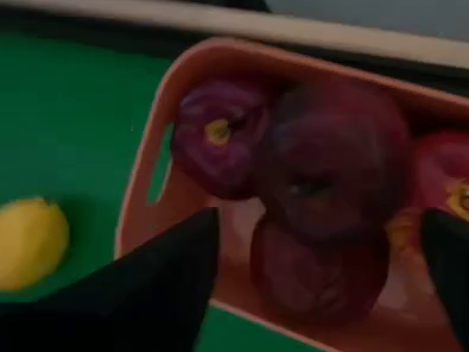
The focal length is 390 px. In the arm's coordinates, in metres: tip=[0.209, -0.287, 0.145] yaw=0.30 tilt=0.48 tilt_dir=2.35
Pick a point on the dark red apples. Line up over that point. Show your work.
Dark red apples: at (327, 173)
Where the gripper would land: (342, 211)
Offset right in the image ≈ -0.006 m
Offset up in the image ≈ 0.014 m
Image right, in the arm's axes = (cos(yaw), sin(yaw)) = (cos(0.30), sin(0.30)) = (0.955, 0.296)
Image up, in the arm's axes = (-sin(yaw), cos(yaw)) = (-0.296, 0.955)
Move = offset right * image right + offset up * image up = -0.006 * (0.955, 0.296) + 0.014 * (-0.296, 0.955) = (-0.010, 0.012) m
New position = tip + move = (0.209, -0.287) + (-0.010, 0.012) = (0.199, -0.275) m
Length of the move = sqrt((-0.010)^2 + 0.012^2) = 0.016 m
Lined up to begin with (within 0.02 m)? 0.016 < 0.02, so yes
